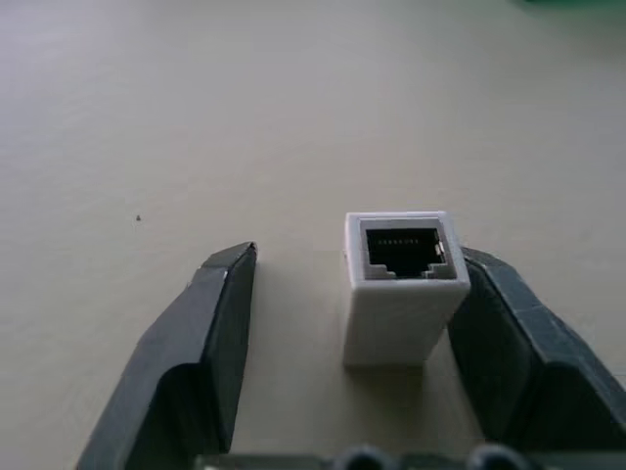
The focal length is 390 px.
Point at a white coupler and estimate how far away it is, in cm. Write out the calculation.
Pixel: (403, 284)
Endpoints: (351, 289), (469, 289)
Apparent span = 469 - 351 = 118 px
Physical span ≈ 2.2 cm
Distance from the camera = focal length · physical span / apparent span = 390 · 2.2 / 118 = 7.3 cm
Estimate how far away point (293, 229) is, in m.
0.116
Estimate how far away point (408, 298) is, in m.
0.073
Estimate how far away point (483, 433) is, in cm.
8.1
